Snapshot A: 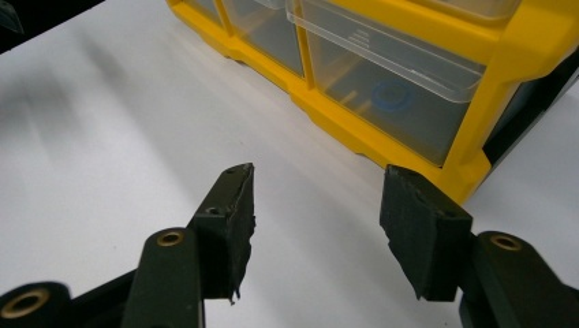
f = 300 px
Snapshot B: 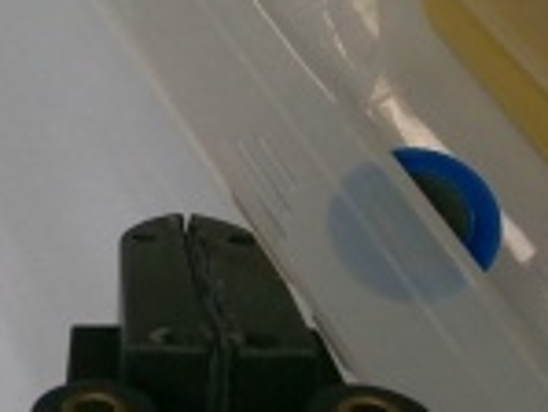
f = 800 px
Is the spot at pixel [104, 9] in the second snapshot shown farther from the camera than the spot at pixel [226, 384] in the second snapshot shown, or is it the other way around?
the spot at pixel [104, 9] in the second snapshot shown

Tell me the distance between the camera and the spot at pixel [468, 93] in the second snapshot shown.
20.1 centimeters

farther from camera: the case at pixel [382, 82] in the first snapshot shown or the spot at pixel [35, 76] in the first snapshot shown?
the spot at pixel [35, 76] in the first snapshot shown

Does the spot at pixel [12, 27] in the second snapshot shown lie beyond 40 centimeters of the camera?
no

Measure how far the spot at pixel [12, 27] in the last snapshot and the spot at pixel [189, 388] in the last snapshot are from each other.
15.5 centimeters

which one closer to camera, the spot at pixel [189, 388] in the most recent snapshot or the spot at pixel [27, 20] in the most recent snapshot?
the spot at pixel [189, 388] in the most recent snapshot

